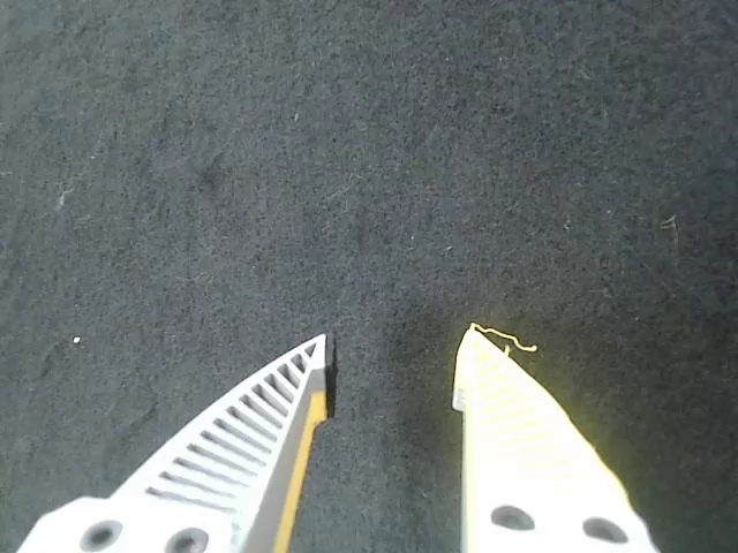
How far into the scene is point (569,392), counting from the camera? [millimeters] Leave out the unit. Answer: 131
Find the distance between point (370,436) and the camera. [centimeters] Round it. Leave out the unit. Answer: 14
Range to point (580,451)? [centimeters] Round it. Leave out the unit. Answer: 9
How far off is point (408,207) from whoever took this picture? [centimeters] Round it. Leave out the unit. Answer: 15
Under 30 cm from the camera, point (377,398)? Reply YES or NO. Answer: YES
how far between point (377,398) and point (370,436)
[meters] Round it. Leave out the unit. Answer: 0.01
